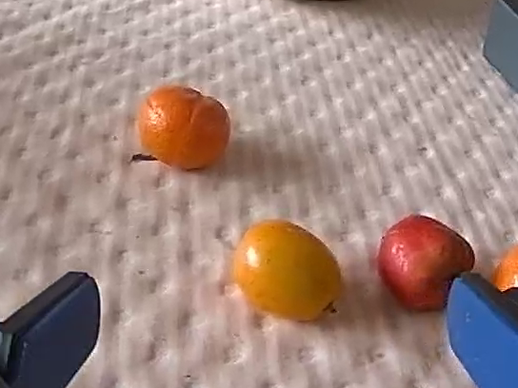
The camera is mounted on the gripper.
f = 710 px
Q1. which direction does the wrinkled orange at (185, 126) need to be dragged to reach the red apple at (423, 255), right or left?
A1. right

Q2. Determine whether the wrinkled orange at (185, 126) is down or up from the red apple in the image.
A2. up

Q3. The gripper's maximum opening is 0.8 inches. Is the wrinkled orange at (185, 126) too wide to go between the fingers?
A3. Yes.

